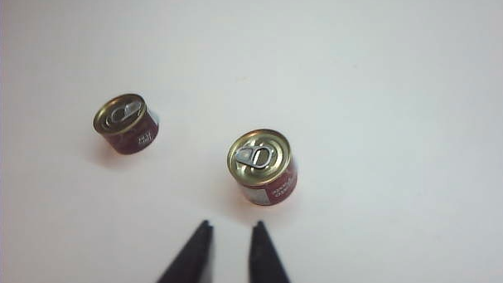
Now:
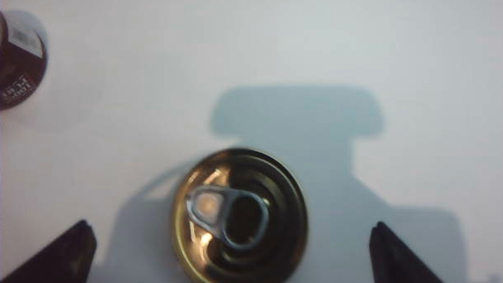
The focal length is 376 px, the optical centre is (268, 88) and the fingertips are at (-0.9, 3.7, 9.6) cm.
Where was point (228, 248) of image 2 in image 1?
[254, 169]
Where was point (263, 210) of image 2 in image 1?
[269, 152]
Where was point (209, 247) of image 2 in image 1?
[245, 170]
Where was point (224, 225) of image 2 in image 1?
[252, 159]
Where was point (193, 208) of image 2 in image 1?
[237, 156]
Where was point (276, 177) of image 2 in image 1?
[277, 141]
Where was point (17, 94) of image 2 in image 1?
[145, 140]
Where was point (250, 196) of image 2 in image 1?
[264, 147]
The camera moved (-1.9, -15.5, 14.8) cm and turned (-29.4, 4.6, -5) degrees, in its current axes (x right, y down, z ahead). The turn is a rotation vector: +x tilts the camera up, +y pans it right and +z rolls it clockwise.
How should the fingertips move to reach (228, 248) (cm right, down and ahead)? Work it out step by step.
In image 1: (254, 169)
Lens distortion: small
Without the rotation = (254, 169) rotated by (29.4, -4.6, 5) degrees = (224, -32)
Shift in y = -32 - 248 = -280 px
Pixels from centre = -32 - 88 = -120 px
Depth = (focal length * move down - pixels from centre * move ahead) / shift = (376 * (-15.5) - (-120) * 14.8) / (-280) = (-5828 - (-1776)) / (-280) = -4052 / (-280) = 14.5 cm
Right of the camera = (x - centre x) * depth / focal length = (228 - 268) * 14.5 / 376 = -1.5 cm
Down from the camera = (y - centre y) * depth / focal length = (248 - 88) * 14.5 / 376 = 6.2 cm
From the fingertips = (right, down, depth) - fingertips = (-1.5, 6.2, 14.5) - (-0.9, 3.7, 9.6) = (-0.6, 2.5, 4.9) cm
Between the fingers? no
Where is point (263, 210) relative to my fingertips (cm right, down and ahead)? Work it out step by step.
In image 1: (269, 152)
Lens distortion: small
Without the rotation = (269, 152) rotated by (29.4, -4.6, 5) degrees = (240, -48)
Shift in y = -48 - 210 = -258 px
Pixels from centre = -48 - 88 = -136 px
Depth = (focal length * move down - pixels from centre * move ahead) / shift = (376 * (-15.5) - (-136) * 14.8) / (-258) = (-5828 - (-2012.8)) / (-258) = -3815.2 / (-258) = 14.8 cm
Right of the camera = (x - centre x) * depth / focal length = (263 - 268) * 14.8 / 376 = -0.2 cm
Down from the camera = (y - centre y) * depth / focal length = (210 - 88) * 14.8 / 376 = 4.8 cm
From the fingertips = (right, down, depth) - fingertips = (-0.2, 4.8, 14.8) - (-0.9, 3.7, 9.6) = (0.7, 1.1, 5.2) cm
Between the fingers? no
